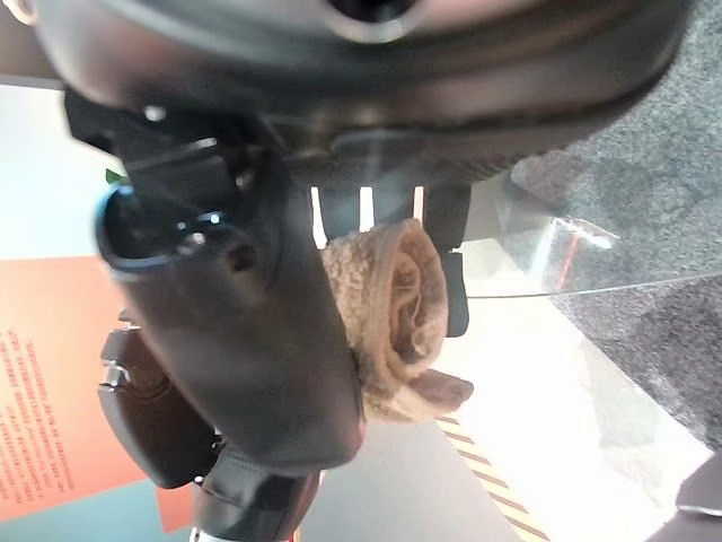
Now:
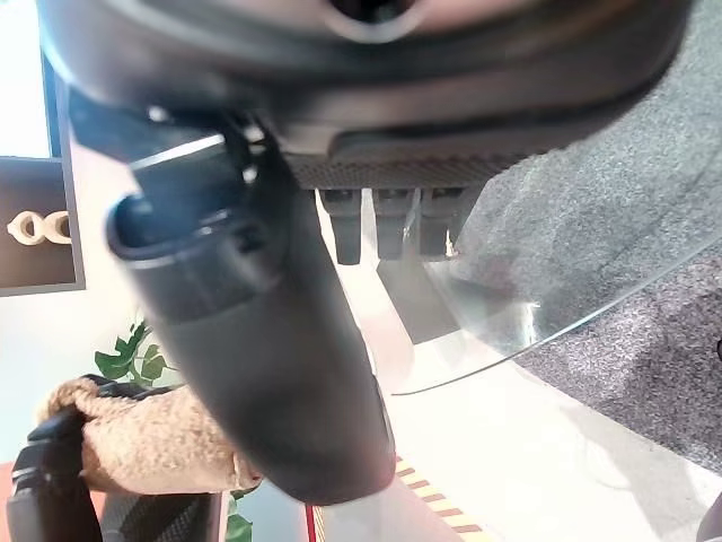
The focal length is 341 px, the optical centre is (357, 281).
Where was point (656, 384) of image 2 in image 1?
[669, 339]
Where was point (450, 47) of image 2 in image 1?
on the gripper
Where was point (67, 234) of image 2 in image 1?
hidden
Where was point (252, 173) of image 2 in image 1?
on the gripper
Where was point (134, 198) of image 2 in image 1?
on the gripper
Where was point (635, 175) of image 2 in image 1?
out of view
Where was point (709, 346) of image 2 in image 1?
out of view
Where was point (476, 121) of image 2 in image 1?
on the gripper
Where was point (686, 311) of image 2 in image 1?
out of view
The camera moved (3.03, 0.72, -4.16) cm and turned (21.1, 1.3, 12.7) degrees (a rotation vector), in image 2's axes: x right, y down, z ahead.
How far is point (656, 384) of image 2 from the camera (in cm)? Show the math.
Same point in image 1: (669, 339)
Lens distortion: small
Corrected for the turn = (669, 339) rotated by (-21.1, -1.3, -12.7) degrees = (705, 399)
Disparity in x = 705 - 656 = 49 px
Pixels from centre = 705 - 357 = 348 px
Depth = (focal length · move right - pixels from centre · move ahead) / disparity = (341 · 3.03 - 348 · (-4.16)) / 49 = (1033.23 - (-1447.68)) / 49 = 2480.91 / 49 = 50.6 cm
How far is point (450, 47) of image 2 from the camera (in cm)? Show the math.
Same point in image 1: it moves with the camera, so can't triangulate
Depth by eye ≈ 4.3 cm
